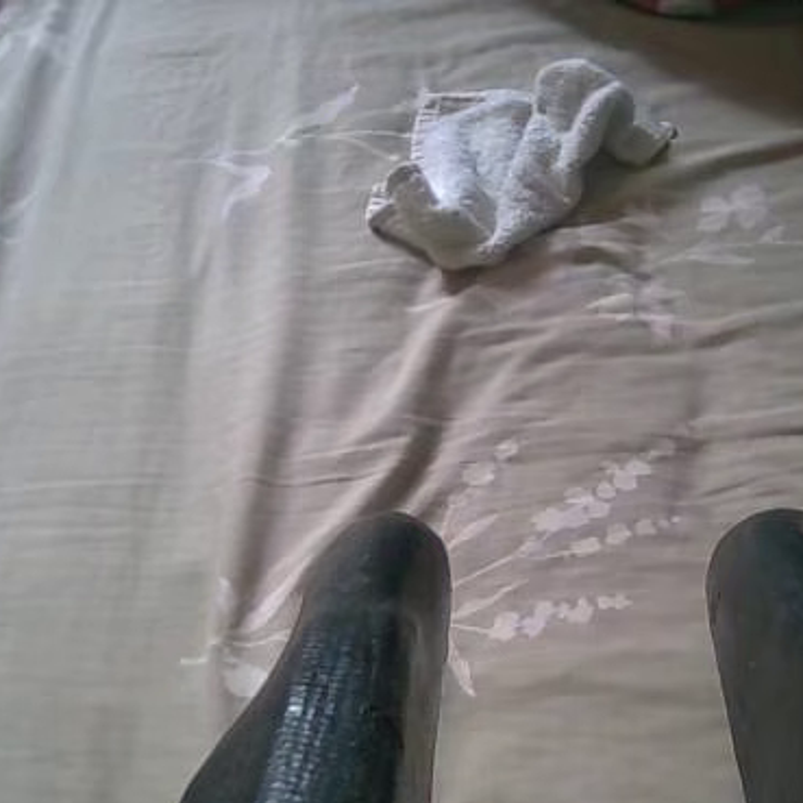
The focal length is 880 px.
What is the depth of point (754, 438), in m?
0.457
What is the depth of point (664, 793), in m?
0.363
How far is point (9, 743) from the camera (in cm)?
41.5
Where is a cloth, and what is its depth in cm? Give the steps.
Location: (514, 155)
Edge pixels: (379, 234), (614, 77)
Apparent size = sqrt((614 - 379)^2 + (234 - 77)^2) = 283 px
True size ≈ 18.3 cm
Depth = focal length * true size / apparent size = 880 * 18.3 / 283 = 56.9 cm
